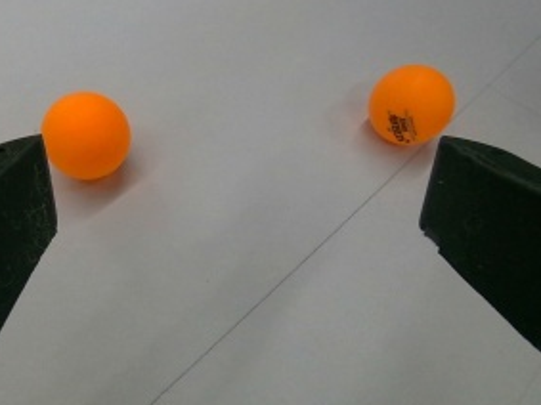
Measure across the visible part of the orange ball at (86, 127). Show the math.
Physical size ≈ 3.8 cm
Edge pixels: (86, 92), (86, 178)
Size in pixels = 178 − 92 = 86 px
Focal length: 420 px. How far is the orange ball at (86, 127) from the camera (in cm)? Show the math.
Depth = focal length × physical size ÷ size in pixels = 420 × 3.8 ÷ 86 = 18.6 cm
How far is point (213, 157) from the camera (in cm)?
21.2
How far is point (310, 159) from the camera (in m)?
0.21
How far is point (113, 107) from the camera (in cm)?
18.5
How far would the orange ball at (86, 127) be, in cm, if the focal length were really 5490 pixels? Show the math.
Depth = focal length × physical size ÷ size in pixels = 5490 × 3.8 ÷ 86 = 242.6 cm
